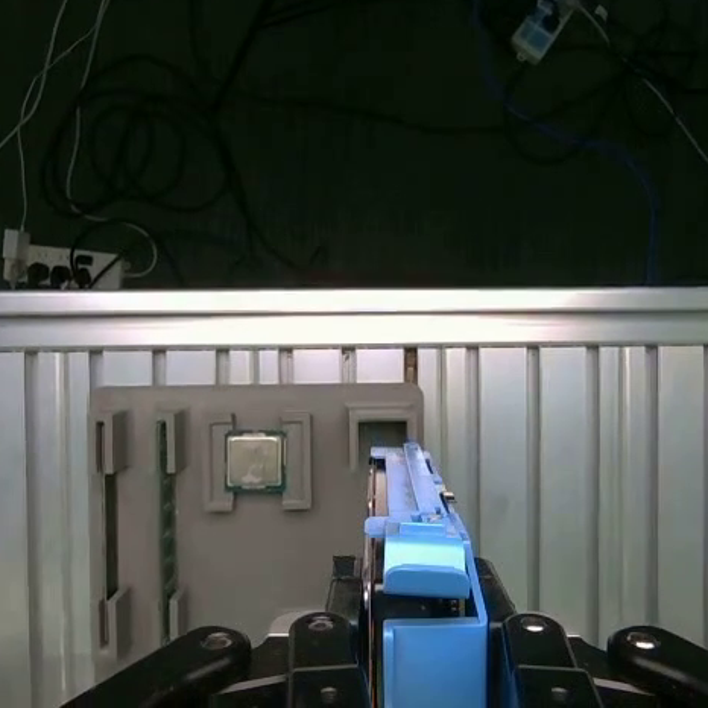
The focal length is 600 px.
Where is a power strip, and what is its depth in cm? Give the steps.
Location: (49, 259)
Edges: (4, 258), (127, 262)
Apparent size = sqrt((127 - 4)**2 + (262 - 258)**2) = 123 px
Real size ~ 23.6 cm
Distance from the camera = focal length * real size / apparent size = 600 * 23.6 / 123 = 115.1 cm
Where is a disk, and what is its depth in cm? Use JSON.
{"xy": [412, 511], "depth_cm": 16.1}
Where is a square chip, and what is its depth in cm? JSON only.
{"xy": [256, 462], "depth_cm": 36.3}
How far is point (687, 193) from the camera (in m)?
1.231
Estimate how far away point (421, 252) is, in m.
1.208
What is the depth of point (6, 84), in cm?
119.4
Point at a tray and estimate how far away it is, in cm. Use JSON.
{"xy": [322, 543], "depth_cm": 37.7}
